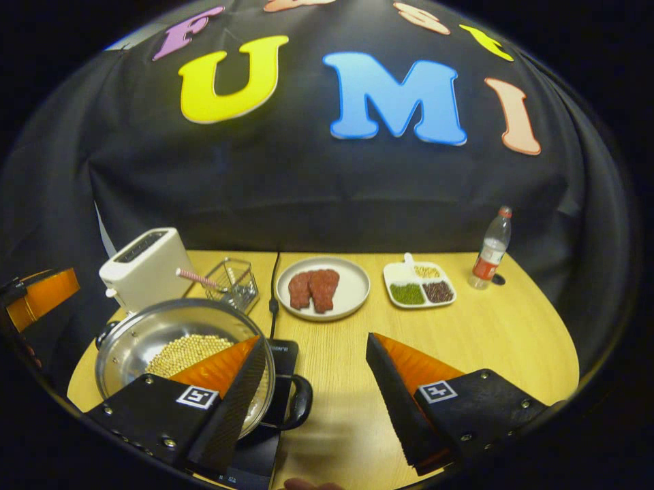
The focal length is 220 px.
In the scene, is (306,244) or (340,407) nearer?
(340,407)

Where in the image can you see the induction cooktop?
(281, 354)

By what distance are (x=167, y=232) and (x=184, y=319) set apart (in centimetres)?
30.1

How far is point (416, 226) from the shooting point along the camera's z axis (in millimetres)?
564

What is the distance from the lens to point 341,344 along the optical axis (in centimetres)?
36.5

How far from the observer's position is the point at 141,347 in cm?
21.3

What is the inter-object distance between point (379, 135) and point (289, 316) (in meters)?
0.504

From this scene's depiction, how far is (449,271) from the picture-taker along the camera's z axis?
1.793ft

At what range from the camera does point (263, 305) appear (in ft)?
1.496

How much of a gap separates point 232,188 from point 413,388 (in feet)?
2.004

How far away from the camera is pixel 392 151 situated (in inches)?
18.22

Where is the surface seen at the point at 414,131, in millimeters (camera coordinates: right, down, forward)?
(212, -305, 422)

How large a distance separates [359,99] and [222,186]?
0.443m

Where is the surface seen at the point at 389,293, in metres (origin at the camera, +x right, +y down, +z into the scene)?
(0.142, 0.123, 0.468)

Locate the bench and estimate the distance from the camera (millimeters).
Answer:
(486,333), 338 millimeters

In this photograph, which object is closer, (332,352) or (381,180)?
(332,352)

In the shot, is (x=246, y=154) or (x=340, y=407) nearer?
(x=340, y=407)

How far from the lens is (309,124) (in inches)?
17.45

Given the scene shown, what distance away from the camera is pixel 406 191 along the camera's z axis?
0.514m
